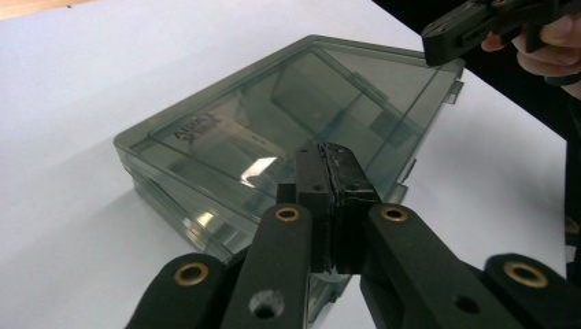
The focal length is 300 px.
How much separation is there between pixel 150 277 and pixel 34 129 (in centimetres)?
12.3

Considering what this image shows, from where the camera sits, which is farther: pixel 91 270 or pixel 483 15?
pixel 483 15

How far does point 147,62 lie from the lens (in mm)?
251

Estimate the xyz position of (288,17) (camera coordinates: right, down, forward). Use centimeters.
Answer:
(-0.3, -18.3, 36.7)

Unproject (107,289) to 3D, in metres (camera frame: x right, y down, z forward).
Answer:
(-0.097, 0.067, 0.157)

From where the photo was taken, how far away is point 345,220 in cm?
7.9

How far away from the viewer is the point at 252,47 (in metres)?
0.311

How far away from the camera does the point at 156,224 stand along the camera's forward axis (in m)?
0.183

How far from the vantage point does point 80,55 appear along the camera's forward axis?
0.760ft

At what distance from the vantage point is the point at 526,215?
1.022 ft

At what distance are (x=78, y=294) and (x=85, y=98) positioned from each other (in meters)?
0.136

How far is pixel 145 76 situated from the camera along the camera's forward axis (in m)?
0.243

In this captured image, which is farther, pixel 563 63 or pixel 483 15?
pixel 563 63

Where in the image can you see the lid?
(274, 117)

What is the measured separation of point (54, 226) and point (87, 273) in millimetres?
33

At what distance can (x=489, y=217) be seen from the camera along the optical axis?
291 millimetres

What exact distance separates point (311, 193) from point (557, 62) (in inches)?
10.15

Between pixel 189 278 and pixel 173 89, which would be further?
pixel 173 89
